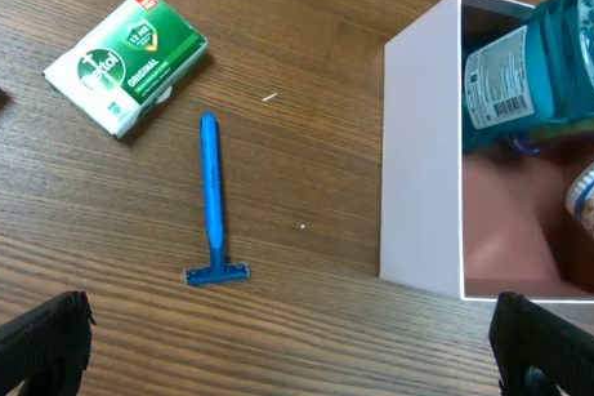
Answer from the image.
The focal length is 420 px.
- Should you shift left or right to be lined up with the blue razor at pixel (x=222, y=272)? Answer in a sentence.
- The blue razor at pixel (x=222, y=272) lies to the gripper's left.
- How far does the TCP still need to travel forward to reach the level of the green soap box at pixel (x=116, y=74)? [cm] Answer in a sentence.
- Projected onto the approach axis, the distance from the fingertips to the green soap box at pixel (x=116, y=74) comes to 18.2 cm.
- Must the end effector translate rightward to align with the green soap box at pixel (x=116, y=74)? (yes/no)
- no
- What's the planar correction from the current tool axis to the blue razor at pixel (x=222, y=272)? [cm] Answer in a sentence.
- To line the gripper up with the blue razor at pixel (x=222, y=272) in its own frame, it should move 4.6 cm left and 11.3 cm down.
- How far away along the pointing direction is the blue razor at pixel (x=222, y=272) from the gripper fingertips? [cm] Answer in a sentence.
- Along the tool axis, the blue razor at pixel (x=222, y=272) sits beyond the tool tip by 14.6 cm.
